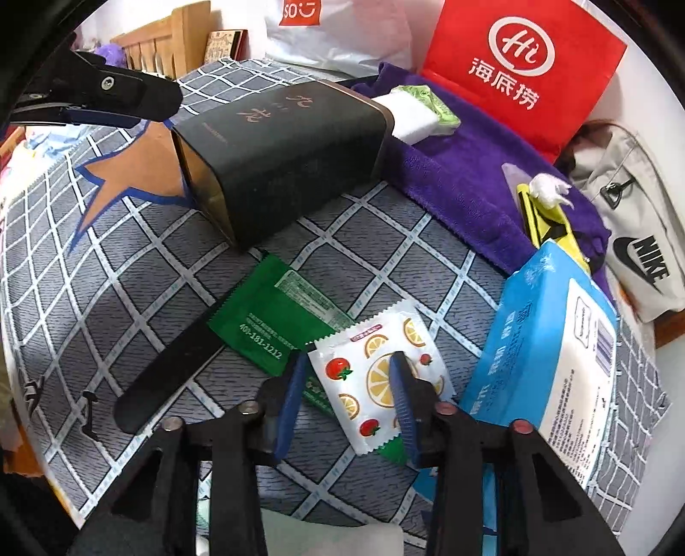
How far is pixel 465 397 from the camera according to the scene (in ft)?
0.41

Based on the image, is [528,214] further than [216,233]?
Yes

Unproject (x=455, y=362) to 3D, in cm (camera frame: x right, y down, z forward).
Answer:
(6.2, 4.1, 13.9)

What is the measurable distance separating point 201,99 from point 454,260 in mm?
333

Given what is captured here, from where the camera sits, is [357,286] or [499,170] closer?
[357,286]

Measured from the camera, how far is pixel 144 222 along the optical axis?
0.14m

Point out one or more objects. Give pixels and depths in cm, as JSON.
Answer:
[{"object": "black strip", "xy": [171, 376], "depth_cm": 10.8}, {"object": "blue tissue pack", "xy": [548, 342], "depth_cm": 9.2}, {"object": "white fruit-print sachet", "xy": [355, 385], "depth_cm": 11.9}, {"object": "green sachet", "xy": [274, 316], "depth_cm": 12.9}]

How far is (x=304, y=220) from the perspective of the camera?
0.16 meters

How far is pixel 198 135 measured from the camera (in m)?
0.10

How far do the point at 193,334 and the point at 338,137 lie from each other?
0.425 ft

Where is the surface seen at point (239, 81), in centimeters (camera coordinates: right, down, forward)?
(-14.5, -28.1, 24.8)

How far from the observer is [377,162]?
0.556ft

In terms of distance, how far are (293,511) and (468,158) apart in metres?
0.32

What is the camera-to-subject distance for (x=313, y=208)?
0.16 metres

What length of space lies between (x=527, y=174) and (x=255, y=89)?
1.155ft

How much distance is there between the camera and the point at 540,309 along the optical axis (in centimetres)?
10.3

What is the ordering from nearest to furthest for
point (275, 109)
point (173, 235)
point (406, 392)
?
point (406, 392)
point (275, 109)
point (173, 235)

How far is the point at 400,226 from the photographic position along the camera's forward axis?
0.572 feet
